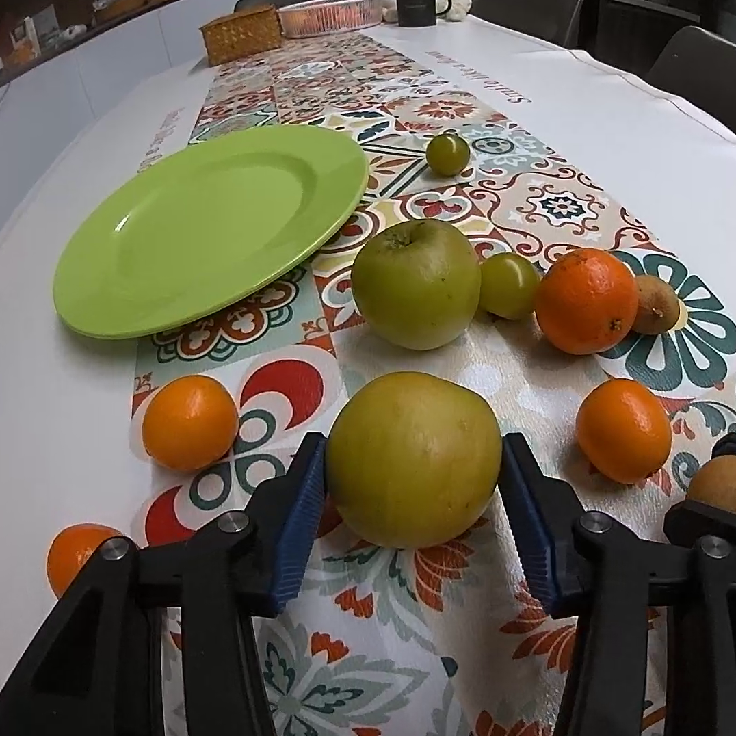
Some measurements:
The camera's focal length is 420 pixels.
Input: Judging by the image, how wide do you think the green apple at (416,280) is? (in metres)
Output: 0.046 metres
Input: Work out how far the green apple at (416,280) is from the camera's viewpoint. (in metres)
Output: 0.140 metres
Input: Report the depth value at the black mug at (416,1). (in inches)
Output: 26.5 inches
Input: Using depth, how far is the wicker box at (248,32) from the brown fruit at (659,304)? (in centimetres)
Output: 88.0 centimetres
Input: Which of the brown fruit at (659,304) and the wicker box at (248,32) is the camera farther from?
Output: the wicker box
